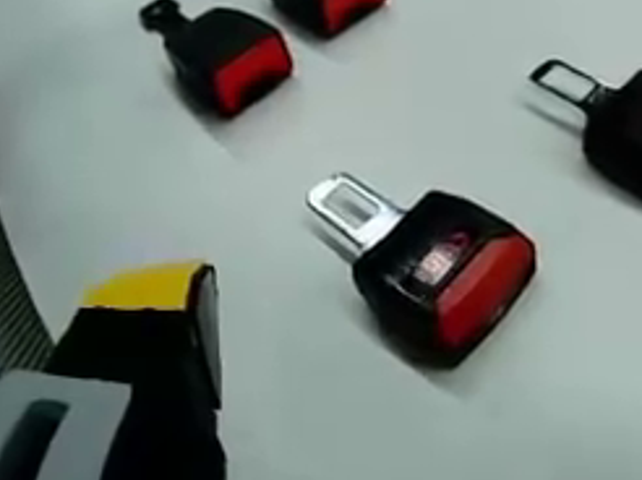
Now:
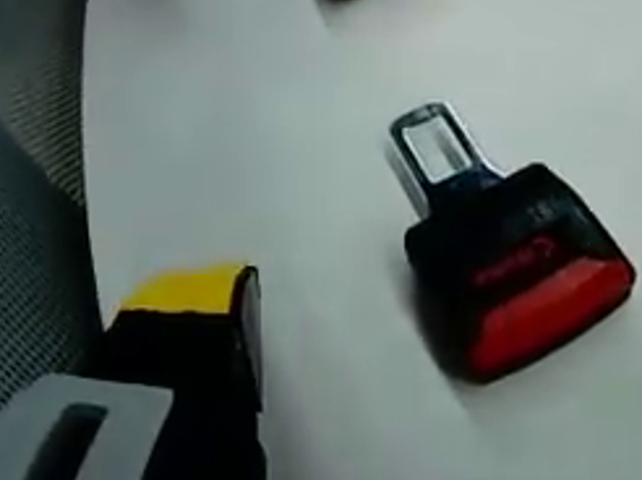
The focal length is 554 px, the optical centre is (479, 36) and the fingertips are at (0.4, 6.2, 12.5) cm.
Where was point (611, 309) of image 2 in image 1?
[529, 274]
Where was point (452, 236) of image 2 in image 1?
[388, 256]
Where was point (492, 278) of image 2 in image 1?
[432, 272]
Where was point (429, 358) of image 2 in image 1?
[396, 359]
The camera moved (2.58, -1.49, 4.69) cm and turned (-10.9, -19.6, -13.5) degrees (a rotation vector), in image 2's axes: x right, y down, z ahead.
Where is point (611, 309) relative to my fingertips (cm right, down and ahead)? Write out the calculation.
Same point in image 1: (529, 274)
Lens distortion: too large to triangulate
Depth by eye ≈ 13.1 cm
Right of the camera ≈ 3.5 cm
Down from the camera ≈ 7.2 cm
From the fingertips = (right, down, depth) − fingertips = (3.5, 7.2, 13.1) − (0.4, 6.2, 12.5) = (3.1, 1.0, 0.6) cm
Is that point where the fingertips would close? maybe
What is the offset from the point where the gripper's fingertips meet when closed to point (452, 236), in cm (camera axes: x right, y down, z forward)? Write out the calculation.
Same point in image 1: (388, 256)
Lens distortion: large, but it has little effect on this depth
Without the rotation = (388, 256) rotated by (10.9, 19.6, 13.5) degrees = (544, 136)
Parallax in y = 136 − 236 = -100 px
Pixels from centre = 136 − 36 = 100 px
Depth = (focal length × move down − pixels from centre × move ahead) ÷ parallax = (554 × (-1.49) − 100 × 4.69) ÷ (-100) = (-825.46 − 469) ÷ (-100) = -1294.46 ÷ (-100) = 12.9 cm
Right of the camera ≈ -0.7 cm
Down from the camera ≈ 4.9 cm
From the fingertips = (right, down, depth) − fingertips = (-0.7, 4.9, 12.9) − (0.4, 6.2, 12.5) = (-1.1, -1.3, 0.4) cm
Is that point where the fingertips would close? maybe
